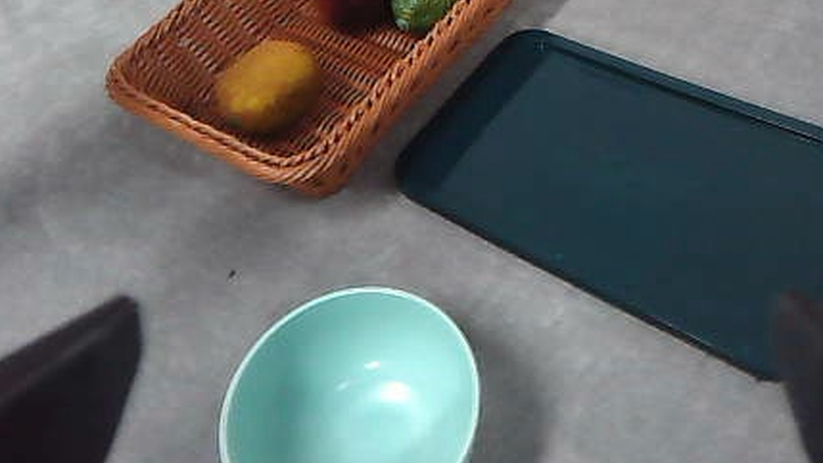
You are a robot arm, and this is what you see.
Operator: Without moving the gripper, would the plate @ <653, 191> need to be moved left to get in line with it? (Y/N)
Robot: Y
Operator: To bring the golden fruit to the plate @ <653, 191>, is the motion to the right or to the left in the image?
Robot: right
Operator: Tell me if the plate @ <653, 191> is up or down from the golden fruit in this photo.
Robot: down
